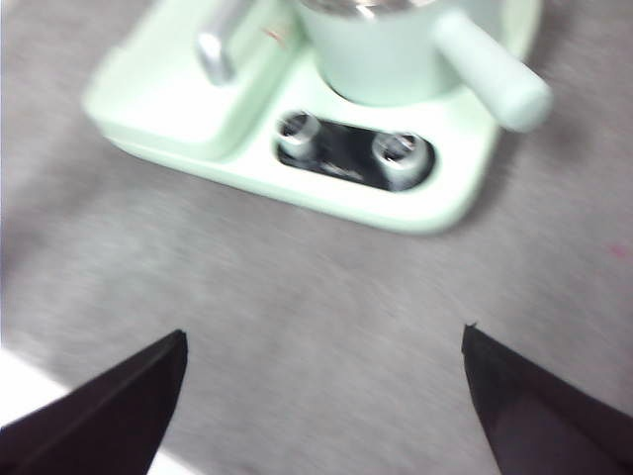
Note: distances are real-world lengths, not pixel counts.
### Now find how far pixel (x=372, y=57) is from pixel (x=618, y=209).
about 8.1 inches

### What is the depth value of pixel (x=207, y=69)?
about 13.9 inches

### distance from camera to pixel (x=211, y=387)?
about 13.4 inches

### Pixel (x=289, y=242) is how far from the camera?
about 15.0 inches

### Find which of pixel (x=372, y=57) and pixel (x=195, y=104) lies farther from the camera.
pixel (x=195, y=104)

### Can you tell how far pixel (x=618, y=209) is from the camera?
about 12.6 inches

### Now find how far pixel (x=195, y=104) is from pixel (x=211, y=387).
about 8.8 inches

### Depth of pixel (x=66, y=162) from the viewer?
about 20.1 inches

